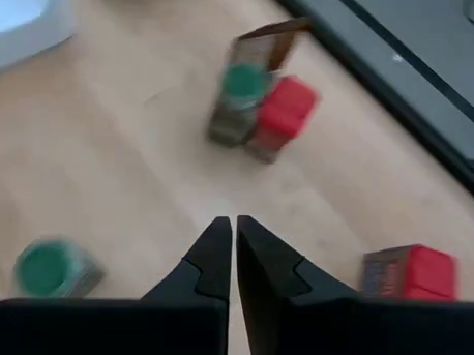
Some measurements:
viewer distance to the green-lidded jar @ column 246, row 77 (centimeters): 32.0
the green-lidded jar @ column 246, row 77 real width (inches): 1.5
